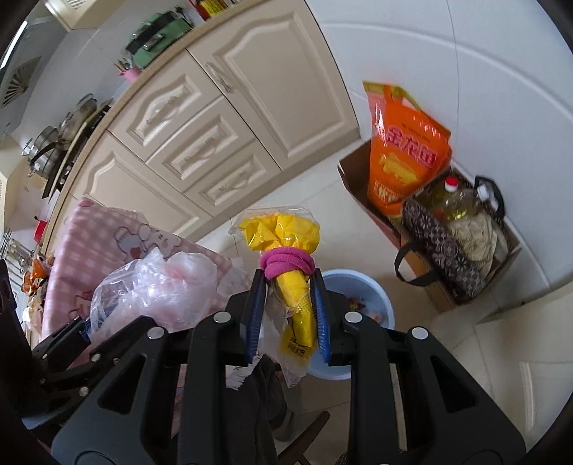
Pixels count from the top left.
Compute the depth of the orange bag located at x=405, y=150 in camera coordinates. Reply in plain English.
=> 0.498 meters from the camera.
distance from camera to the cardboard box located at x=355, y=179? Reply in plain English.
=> Approximately 0.762 meters.
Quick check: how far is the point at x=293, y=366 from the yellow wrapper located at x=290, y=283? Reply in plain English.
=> Roughly 0.043 meters.
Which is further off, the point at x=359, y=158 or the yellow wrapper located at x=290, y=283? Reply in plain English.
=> I think the point at x=359, y=158.
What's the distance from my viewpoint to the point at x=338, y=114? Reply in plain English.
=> I'd estimate 0.836 meters.
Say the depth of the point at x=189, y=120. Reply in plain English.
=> Approximately 0.666 meters.
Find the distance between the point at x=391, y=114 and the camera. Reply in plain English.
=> Roughly 0.486 meters from the viewpoint.
